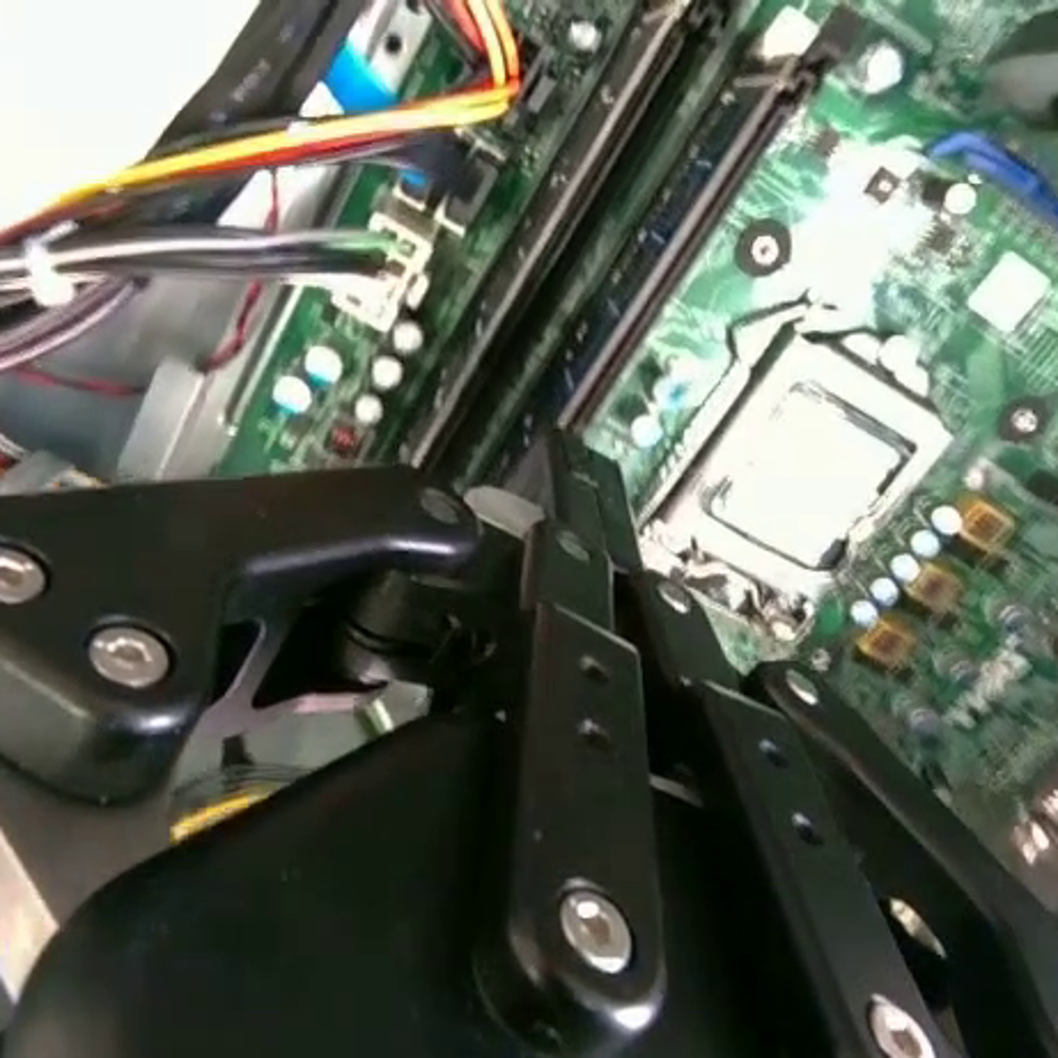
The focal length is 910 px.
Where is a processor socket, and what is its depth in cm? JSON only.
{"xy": [808, 446], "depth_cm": 20.5}
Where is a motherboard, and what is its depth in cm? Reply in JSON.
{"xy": [905, 391], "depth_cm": 20.1}
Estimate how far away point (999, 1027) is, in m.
0.085
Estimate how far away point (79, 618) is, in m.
0.074
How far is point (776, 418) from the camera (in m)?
0.202
